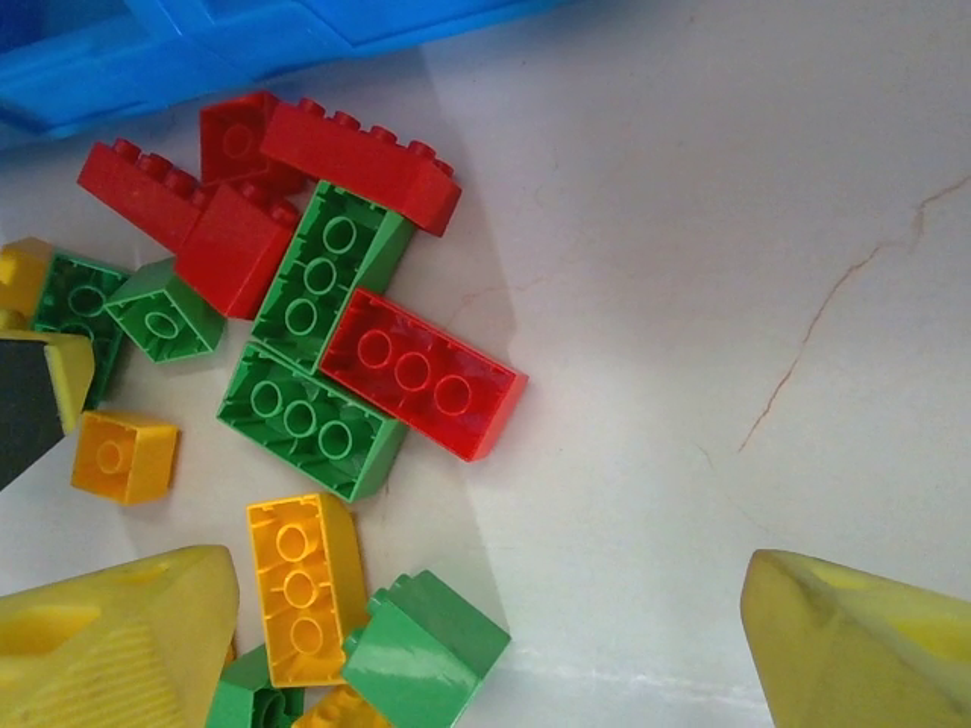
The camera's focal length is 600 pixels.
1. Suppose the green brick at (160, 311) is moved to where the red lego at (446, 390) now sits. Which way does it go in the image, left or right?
right
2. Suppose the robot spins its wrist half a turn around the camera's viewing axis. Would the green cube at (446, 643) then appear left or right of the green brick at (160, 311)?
left
